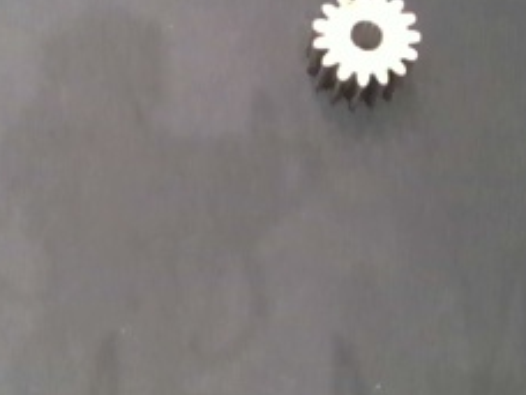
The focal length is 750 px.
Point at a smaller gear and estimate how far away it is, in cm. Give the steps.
Pixel: (363, 42)
Edge pixels: (321, 18), (404, 75)
Apparent span = √((404 - 321)² + (75 - 18)²) = 101 px
Real span ≈ 4.8 cm
Depth = focal length × real span / apparent span = 750 × 4.8 / 101 = 35.6 cm
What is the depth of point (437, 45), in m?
0.386
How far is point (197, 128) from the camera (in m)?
0.377
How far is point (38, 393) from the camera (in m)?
0.344
